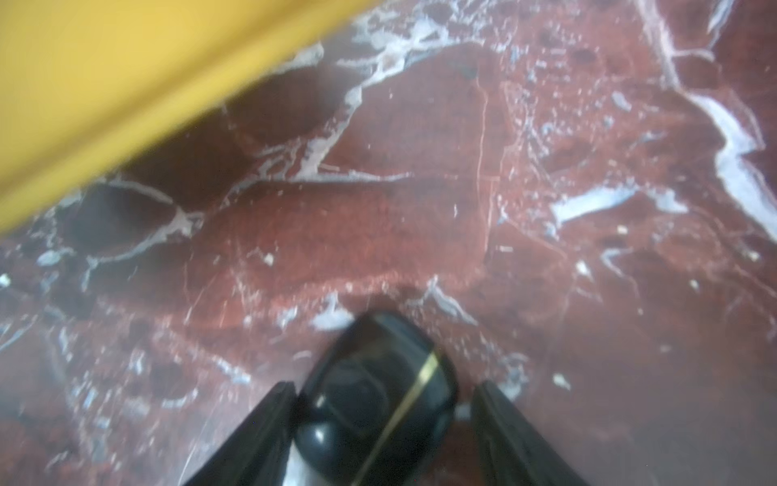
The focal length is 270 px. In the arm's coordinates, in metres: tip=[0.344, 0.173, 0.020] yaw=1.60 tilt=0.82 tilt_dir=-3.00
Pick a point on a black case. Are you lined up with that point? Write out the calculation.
Black case: pixel (370, 403)
Where the gripper would land if it went straight down: (383, 395)
Error right in the image ≈ -0.003 m
Error up in the image ≈ -0.001 m
Image right, in the arm's axes = (cos(yaw), sin(yaw)) = (cos(1.60), sin(1.60)) = (-0.029, 1.000)
Image up, in the arm's axes = (-sin(yaw), cos(yaw)) = (-1.000, -0.029)
Move = error right × image right + error up × image up = -0.003 × (-0.029, 1.000) + (-0.001) × (-1.000, -0.029) = (0.001, -0.003) m
Target = tip + move = (0.344, 0.173) + (0.001, -0.003) = (0.345, 0.170) m
Distance to move = √(0.001² + (-0.003)²) = 0.003 m
Lined up (within 0.02 m)? 0.003 < 0.02, so yes
